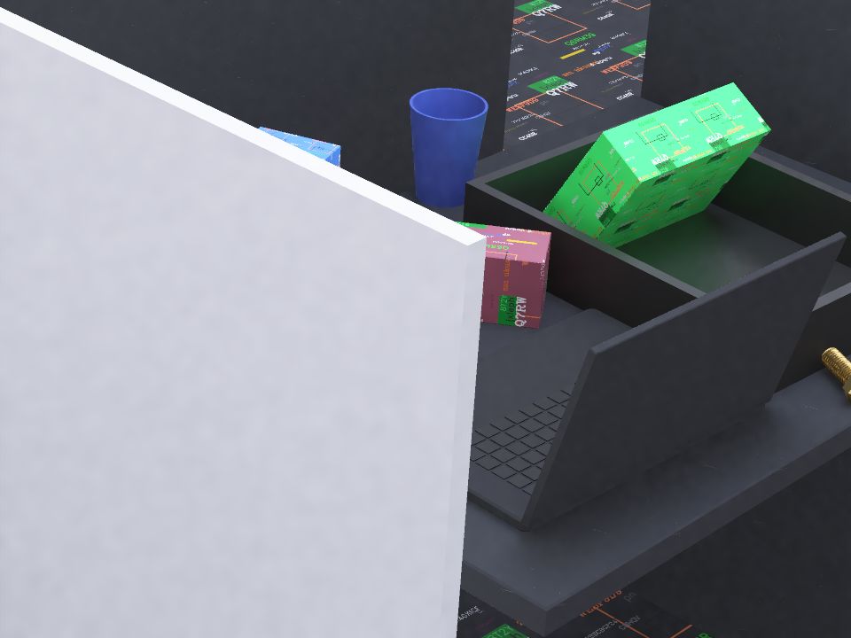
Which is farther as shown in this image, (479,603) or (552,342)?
(479,603)

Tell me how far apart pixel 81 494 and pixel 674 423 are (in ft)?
1.733

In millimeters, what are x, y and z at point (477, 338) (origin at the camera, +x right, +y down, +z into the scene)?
(37, 14, 1776)

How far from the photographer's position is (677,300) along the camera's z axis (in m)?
2.361

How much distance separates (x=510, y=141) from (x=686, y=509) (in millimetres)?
2376

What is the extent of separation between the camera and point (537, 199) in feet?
8.552

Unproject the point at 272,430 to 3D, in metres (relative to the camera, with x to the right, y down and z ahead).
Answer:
(-0.121, 0.088, 1.951)

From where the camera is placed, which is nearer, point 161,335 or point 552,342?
point 161,335

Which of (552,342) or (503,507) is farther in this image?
(552,342)

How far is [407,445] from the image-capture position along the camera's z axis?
1.841 meters

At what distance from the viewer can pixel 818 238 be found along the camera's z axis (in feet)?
8.494

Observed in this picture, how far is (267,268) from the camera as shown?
1.889 m

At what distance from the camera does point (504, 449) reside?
2202 mm

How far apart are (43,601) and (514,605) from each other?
1.610ft

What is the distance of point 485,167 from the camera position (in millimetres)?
2741

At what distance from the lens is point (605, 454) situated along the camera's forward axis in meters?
2.117

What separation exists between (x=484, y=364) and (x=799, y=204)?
45.8 cm
